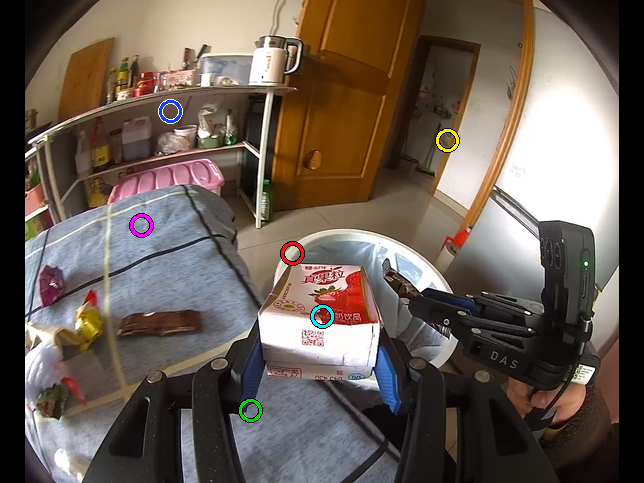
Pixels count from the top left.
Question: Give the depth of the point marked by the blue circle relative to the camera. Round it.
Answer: Approximately 84 cm.

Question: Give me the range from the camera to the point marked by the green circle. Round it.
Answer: Approximately 14 cm.

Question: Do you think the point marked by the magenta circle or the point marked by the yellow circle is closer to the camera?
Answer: The point marked by the magenta circle.

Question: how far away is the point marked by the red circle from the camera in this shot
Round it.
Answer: Approximately 29 cm.

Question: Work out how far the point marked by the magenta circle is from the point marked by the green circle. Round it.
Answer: Approximately 31 cm.

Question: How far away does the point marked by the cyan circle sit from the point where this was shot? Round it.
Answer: Approximately 10 cm.

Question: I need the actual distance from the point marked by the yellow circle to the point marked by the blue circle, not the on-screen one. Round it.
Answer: Approximately 365 cm.

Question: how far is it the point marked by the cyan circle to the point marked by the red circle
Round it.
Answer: Approximately 20 cm.

